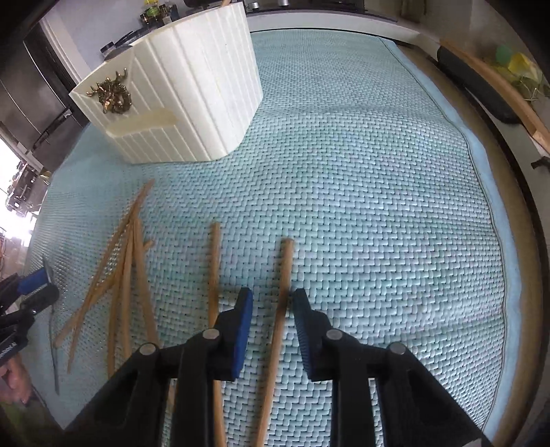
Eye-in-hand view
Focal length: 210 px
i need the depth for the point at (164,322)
The point at (164,322) lies at roughly 12.9 centimetres from the camera.
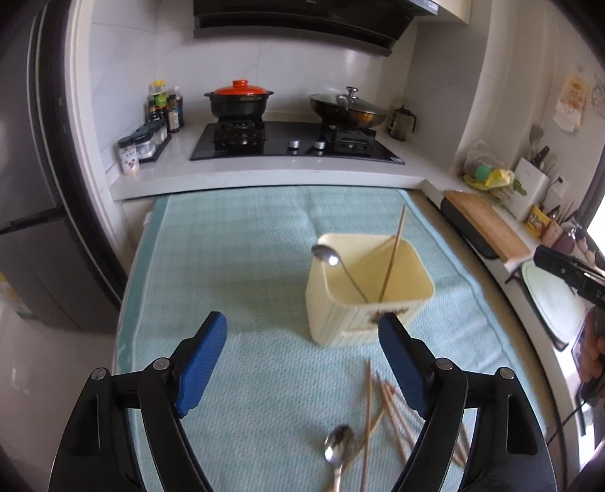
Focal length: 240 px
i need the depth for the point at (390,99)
The point at (390,99) lies at roughly 105.9 centimetres from the camera.
